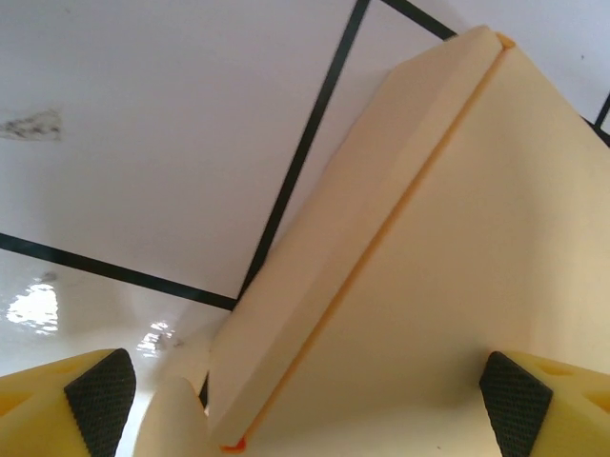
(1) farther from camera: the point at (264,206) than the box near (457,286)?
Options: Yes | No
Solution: Yes
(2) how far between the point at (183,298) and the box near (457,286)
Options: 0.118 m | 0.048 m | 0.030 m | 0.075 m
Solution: 0.075 m
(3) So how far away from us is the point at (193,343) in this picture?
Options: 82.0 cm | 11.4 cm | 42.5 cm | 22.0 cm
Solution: 11.4 cm
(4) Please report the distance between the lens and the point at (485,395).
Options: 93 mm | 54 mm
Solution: 93 mm
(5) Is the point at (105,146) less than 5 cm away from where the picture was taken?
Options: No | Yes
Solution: No
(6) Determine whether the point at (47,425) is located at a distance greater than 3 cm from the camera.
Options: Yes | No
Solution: Yes
